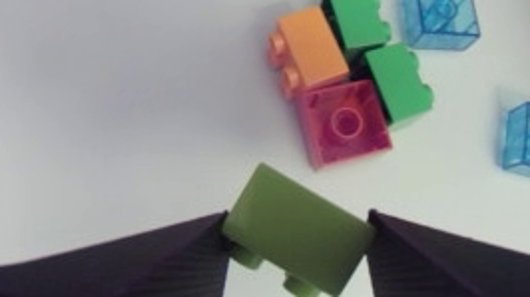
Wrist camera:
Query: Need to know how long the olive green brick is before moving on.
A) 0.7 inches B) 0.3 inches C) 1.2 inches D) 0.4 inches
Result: C
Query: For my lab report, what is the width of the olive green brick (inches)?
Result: 0.7 inches
